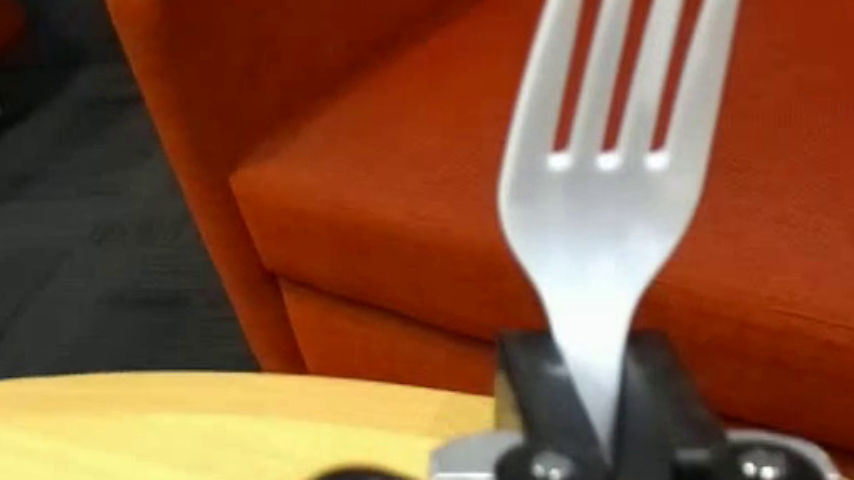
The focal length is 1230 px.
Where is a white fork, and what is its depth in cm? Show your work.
Pixel: (596, 205)
Opposite edges: (509, 143), (702, 187)
Apparent size = sqrt((702 - 509)^2 + (187 - 143)^2) = 198 px
True size ≈ 2.7 cm
Depth = focal length * true size / apparent size = 1230 * 2.7 / 198 = 16.8 cm
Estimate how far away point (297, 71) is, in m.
1.062
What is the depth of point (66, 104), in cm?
233.0
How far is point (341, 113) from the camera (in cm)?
105.2
